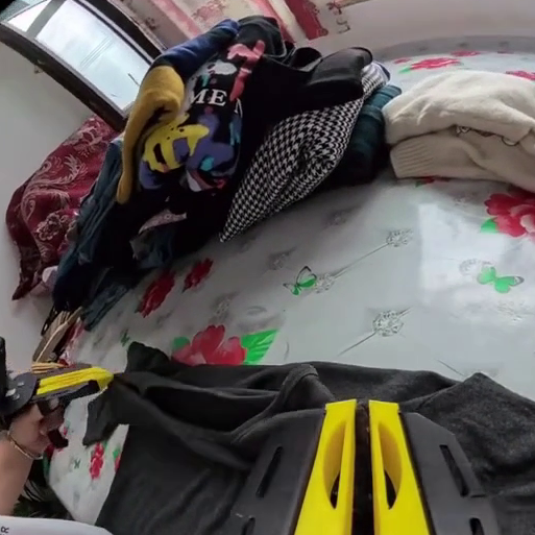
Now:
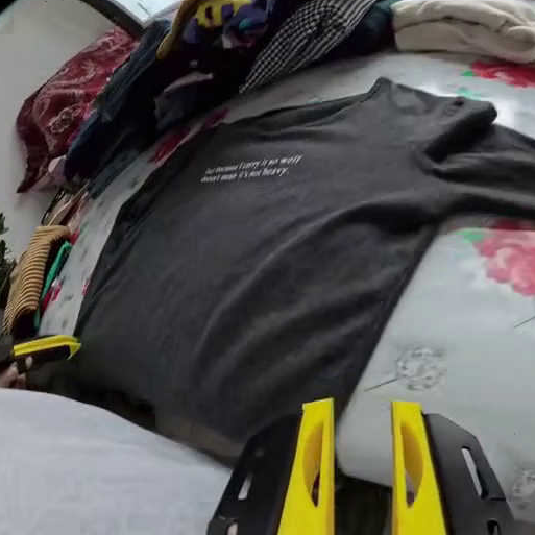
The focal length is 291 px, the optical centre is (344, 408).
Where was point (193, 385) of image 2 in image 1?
out of view
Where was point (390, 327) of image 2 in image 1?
out of view
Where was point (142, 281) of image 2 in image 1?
[155, 515]
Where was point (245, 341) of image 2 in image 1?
out of view
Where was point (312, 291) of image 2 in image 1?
out of view
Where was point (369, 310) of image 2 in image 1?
out of view
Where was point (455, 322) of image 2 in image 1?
out of view
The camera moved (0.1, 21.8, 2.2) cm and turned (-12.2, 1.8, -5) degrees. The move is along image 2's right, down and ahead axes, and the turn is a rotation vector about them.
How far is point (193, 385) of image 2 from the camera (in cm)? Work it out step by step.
Same point in image 1: out of view, so can't triangulate
Estimated depth ~ 25.4 cm
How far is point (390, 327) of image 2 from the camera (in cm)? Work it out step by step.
Same point in image 1: out of view, so can't triangulate
Estimated depth ~ 19.9 cm
